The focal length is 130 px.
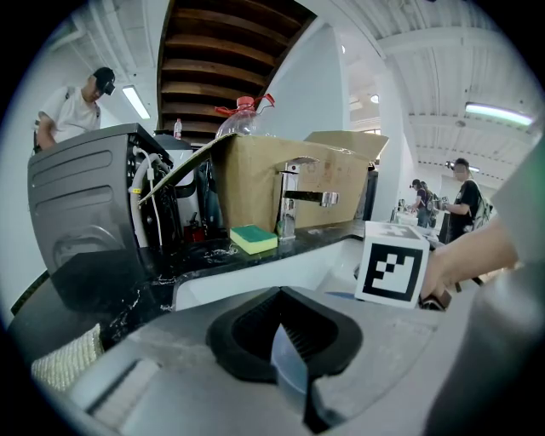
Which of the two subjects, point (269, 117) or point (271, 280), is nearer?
point (271, 280)

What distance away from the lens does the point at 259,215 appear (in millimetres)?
316

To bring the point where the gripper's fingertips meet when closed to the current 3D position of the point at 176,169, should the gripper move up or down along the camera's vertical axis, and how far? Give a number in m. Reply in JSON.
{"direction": "up", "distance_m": 0.143}

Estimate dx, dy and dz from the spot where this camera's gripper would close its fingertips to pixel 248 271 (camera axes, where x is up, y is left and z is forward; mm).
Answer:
(-33, 54, 98)

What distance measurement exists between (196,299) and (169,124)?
223.6 cm

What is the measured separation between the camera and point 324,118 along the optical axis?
30.33 inches

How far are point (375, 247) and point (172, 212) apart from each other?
2.695 ft

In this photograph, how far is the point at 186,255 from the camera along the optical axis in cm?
19.2

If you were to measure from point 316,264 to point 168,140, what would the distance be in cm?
124.9

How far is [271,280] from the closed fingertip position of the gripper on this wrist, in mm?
141

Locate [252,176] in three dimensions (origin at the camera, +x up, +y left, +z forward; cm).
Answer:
(9.6, 5.0, 27.2)

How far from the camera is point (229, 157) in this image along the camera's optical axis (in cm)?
27.9

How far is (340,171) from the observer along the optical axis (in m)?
0.38

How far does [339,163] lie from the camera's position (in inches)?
14.30

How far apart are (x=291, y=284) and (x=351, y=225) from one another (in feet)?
1.16

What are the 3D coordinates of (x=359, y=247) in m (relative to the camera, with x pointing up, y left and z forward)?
(-0.079, -0.247, 0.333)

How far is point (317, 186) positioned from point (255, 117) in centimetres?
32.1

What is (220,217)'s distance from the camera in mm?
1227

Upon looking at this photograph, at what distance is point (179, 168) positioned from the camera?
0.18m

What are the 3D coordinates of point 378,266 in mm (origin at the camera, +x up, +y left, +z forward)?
(-43, -96, 96)

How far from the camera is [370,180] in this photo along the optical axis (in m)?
1.23

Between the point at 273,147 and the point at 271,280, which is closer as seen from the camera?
the point at 271,280

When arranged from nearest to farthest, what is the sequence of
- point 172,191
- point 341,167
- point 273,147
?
point 273,147 → point 341,167 → point 172,191

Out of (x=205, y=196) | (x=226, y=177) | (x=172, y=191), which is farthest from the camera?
(x=205, y=196)

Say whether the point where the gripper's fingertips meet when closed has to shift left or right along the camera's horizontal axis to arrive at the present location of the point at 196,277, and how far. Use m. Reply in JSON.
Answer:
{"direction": "left", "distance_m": 0.120}

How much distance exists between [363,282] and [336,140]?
81.9 centimetres

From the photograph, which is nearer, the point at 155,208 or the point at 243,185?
the point at 243,185
